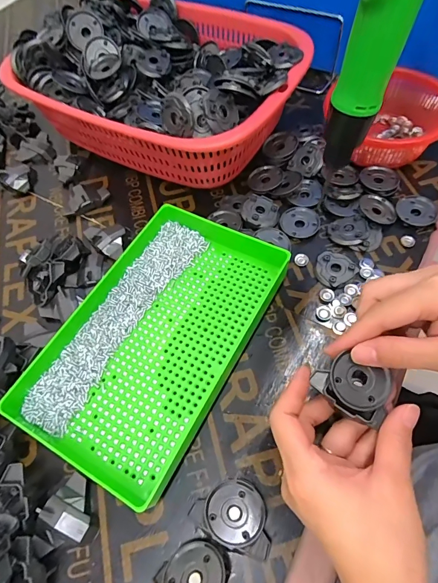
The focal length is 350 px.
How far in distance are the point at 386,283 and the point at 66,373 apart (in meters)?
0.27

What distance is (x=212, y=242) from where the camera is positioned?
0.38m

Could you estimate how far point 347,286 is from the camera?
1.136 ft

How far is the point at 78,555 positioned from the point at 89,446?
2.96 inches

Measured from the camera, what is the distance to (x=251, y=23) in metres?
0.44

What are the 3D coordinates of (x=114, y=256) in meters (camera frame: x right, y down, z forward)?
(-0.117, -0.038, 0.397)

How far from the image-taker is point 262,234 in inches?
14.93

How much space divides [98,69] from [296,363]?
1.344 feet

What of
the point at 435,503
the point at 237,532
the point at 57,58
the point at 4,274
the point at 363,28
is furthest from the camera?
the point at 57,58

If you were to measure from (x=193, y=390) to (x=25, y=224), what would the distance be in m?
0.30

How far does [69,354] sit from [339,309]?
0.26 m

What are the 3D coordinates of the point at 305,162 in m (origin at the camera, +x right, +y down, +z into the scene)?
(0.105, -0.156, 0.427)

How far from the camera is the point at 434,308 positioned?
21.6cm

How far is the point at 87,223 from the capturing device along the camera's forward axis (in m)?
0.43

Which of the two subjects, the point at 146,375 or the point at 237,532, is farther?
the point at 146,375

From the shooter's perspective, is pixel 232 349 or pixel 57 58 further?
pixel 57 58

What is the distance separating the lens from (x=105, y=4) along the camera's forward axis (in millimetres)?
464

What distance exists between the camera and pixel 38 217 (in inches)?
17.19

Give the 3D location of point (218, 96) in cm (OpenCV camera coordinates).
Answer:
(0.0, -18.5, 33.9)

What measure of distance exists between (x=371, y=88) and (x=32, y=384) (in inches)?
13.46

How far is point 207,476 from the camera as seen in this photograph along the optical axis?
0.28 meters

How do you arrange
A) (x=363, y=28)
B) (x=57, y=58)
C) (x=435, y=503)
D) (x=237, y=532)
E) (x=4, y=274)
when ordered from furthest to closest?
(x=57, y=58) > (x=4, y=274) > (x=435, y=503) > (x=237, y=532) > (x=363, y=28)

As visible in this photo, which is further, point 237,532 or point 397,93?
point 397,93
